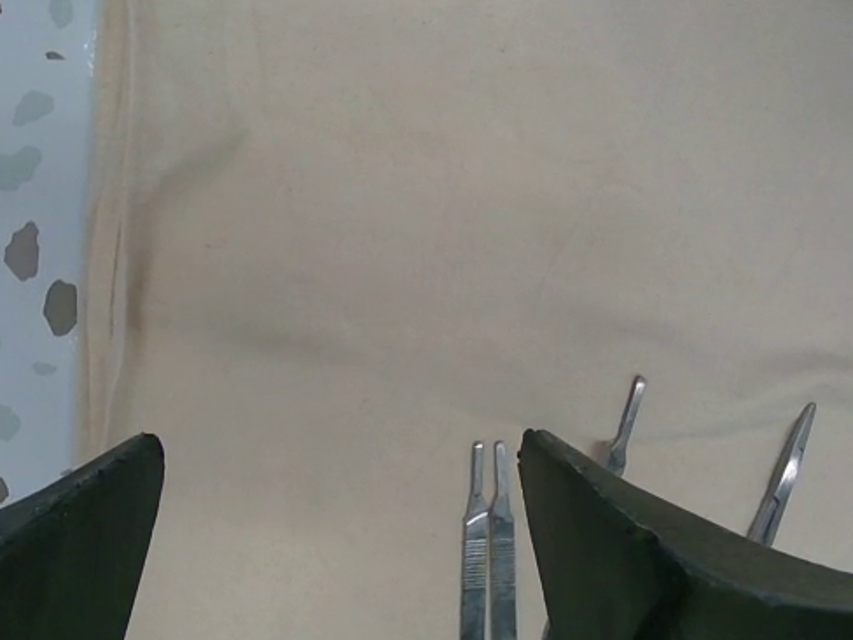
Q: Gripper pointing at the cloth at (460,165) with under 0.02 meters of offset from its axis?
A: No.
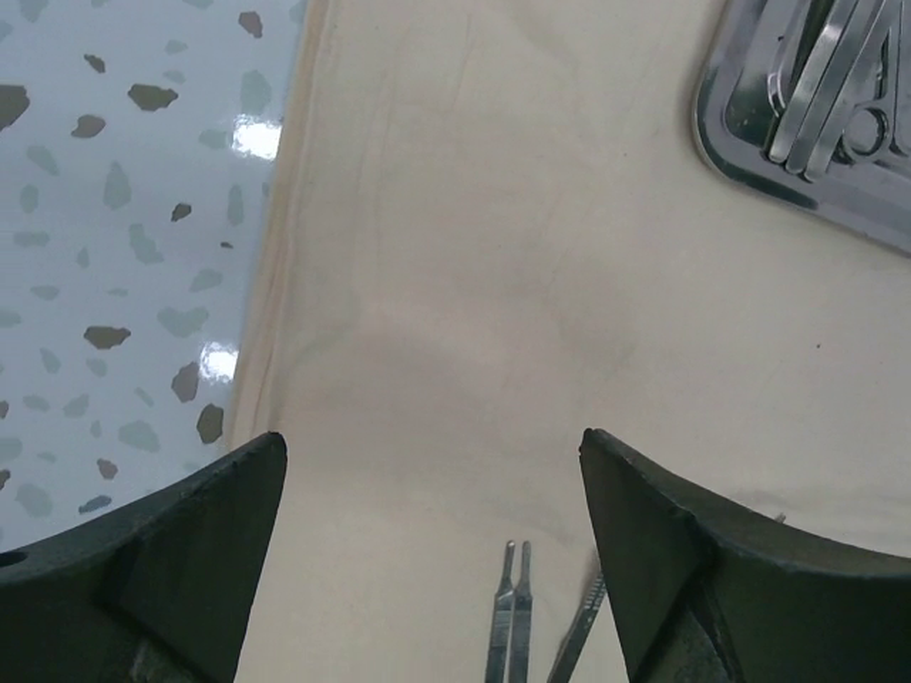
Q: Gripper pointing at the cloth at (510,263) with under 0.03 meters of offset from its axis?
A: No.
